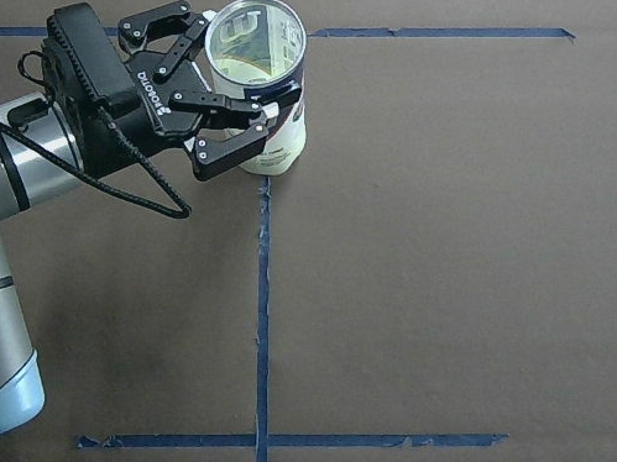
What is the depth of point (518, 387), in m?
0.774
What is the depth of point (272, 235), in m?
0.822
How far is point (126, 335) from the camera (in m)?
0.789
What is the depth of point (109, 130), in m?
0.602
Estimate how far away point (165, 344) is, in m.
0.787
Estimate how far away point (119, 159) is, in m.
0.619
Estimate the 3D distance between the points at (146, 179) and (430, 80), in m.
0.303
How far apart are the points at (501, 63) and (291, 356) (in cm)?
36.5
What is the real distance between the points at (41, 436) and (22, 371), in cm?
12.6
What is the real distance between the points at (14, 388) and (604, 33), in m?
0.660
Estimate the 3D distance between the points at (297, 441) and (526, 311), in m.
0.240
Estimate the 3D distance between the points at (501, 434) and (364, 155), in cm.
28.4
